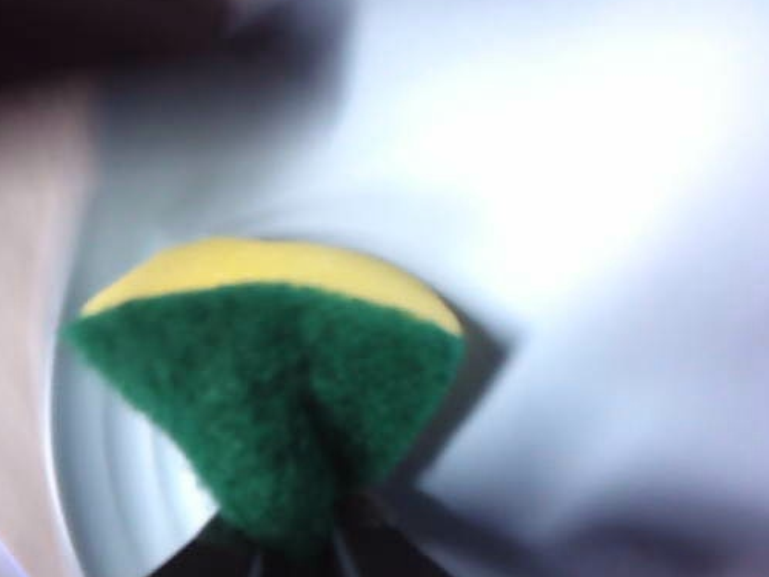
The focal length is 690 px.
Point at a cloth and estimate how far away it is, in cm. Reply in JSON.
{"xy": [271, 394], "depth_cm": 9.9}
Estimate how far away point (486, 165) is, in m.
0.111
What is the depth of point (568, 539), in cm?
12.0
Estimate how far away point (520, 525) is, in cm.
12.4
